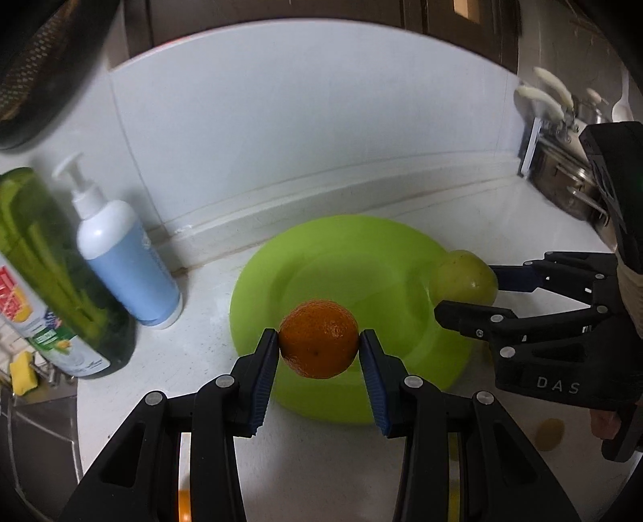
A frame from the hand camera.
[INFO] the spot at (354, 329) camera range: 4.4 inches.
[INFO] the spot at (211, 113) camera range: 7.2 inches.
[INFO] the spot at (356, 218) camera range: 11.0 inches.
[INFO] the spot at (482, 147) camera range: 13.8 inches.
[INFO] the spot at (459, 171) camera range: 13.7 inches.
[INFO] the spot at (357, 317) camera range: 8.3 inches.
